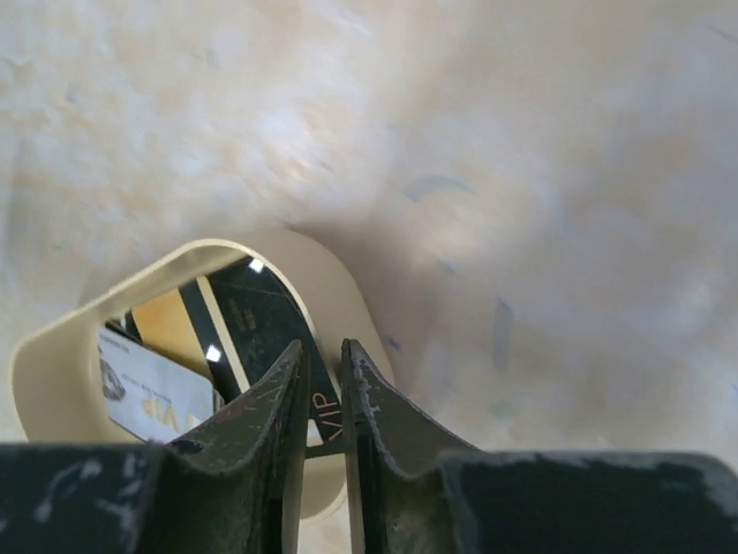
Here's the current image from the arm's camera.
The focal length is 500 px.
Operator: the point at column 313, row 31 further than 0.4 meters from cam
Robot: no
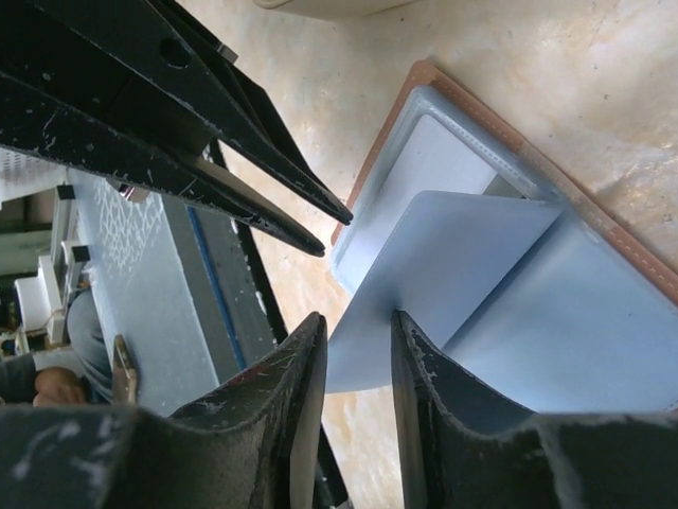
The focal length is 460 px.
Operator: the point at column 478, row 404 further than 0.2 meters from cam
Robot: no
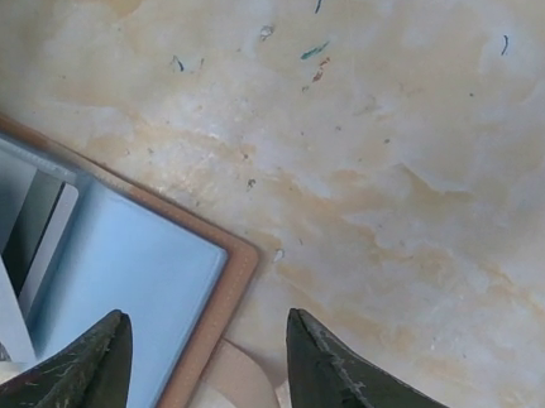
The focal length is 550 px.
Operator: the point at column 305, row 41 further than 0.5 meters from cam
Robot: no
